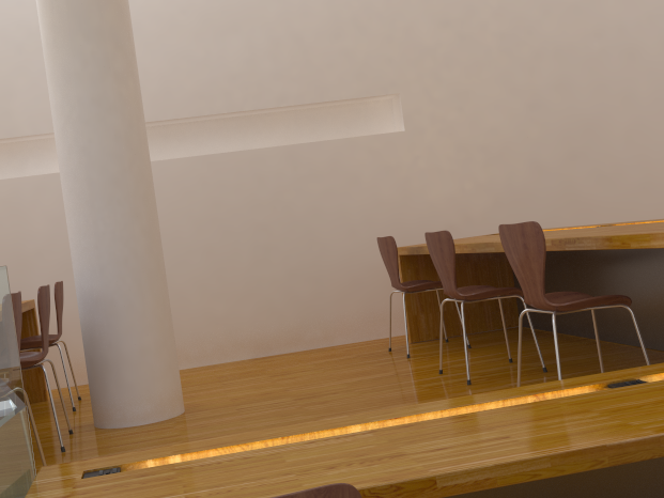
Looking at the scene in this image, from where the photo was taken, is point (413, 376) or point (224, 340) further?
point (224, 340)

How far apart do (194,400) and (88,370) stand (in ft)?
2.13

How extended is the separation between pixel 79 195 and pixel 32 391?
5.73 ft

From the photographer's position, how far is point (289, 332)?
6336mm

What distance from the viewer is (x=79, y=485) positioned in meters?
2.22

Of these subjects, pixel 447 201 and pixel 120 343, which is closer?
pixel 120 343

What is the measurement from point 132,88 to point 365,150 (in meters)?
2.38

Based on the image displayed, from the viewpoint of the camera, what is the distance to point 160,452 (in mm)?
2477

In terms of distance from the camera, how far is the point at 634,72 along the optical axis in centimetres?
684

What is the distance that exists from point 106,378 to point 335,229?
247 centimetres

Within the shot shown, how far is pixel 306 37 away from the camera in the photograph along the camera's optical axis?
639cm

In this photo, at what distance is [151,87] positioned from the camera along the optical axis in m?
6.18

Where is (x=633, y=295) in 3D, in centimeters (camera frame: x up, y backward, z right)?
(-22, -463, 145)

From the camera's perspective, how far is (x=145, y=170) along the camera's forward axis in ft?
14.4

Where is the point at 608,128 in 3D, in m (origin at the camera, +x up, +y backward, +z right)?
(0.85, -6.80, 1.96)

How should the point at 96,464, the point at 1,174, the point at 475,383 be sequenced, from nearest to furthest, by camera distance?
the point at 96,464
the point at 475,383
the point at 1,174

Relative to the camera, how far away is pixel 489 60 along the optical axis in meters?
6.63

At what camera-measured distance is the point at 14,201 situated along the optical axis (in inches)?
236

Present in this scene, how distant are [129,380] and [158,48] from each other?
8.94 feet

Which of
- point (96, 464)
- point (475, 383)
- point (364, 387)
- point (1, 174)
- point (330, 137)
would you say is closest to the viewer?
point (96, 464)

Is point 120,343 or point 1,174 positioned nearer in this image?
point 120,343

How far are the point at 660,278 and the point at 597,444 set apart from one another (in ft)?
8.43

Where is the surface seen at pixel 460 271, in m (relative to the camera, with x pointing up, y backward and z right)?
(-0.15, -6.03, 0.81)
